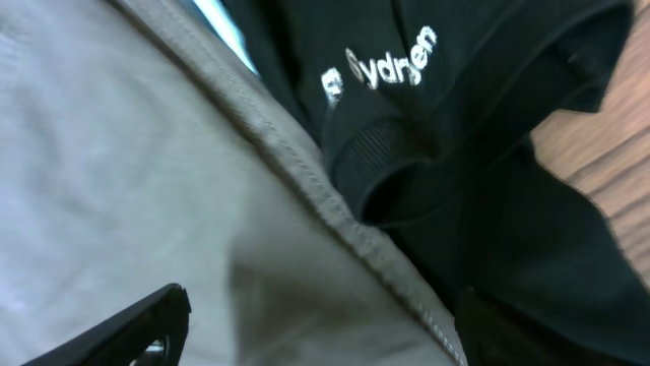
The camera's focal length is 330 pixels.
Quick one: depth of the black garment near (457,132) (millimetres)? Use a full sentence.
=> The camera is separated from the black garment near (457,132) by 108 millimetres.
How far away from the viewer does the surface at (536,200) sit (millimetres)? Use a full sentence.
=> The surface at (536,200) appears at a camera distance of 110 millimetres.
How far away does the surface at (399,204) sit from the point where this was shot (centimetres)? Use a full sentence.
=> Seen from the camera, the surface at (399,204) lies at a depth of 11.0 centimetres.
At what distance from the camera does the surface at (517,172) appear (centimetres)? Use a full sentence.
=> Looking through the camera, the surface at (517,172) is about 11.2 centimetres away.
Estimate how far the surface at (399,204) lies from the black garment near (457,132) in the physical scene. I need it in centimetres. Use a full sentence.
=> The actual distance between the black garment near (457,132) and the surface at (399,204) is close to 3.0 centimetres.
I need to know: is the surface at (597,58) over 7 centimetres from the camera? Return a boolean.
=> true
